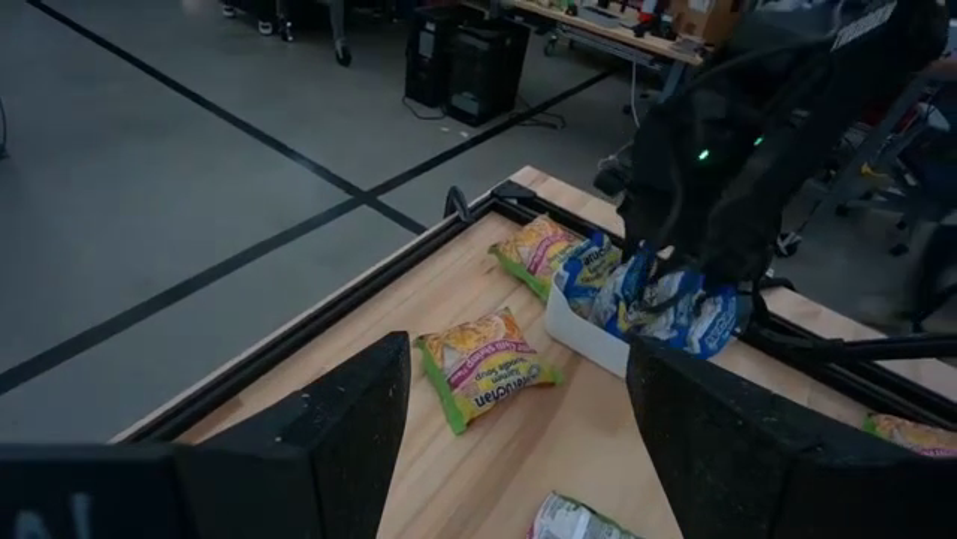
What distance separates the packet located at x=483, y=364 from the camera, in centimeters? Tell me briefly.
=> Roughly 52.9 centimetres from the viewpoint.
what's the side-to-side gap from the fingers to the packet located at x=483, y=364
Give it in centimeters. Tell me briefly.
=> 0.9 centimetres left to line up with the packet located at x=483, y=364.
How far vertically does the packet located at x=483, y=364 sit from the gripper's forward line, in the gripper's own frame, in centimeters? Tell me briefly.
=> Offset is 21.8 centimetres down.
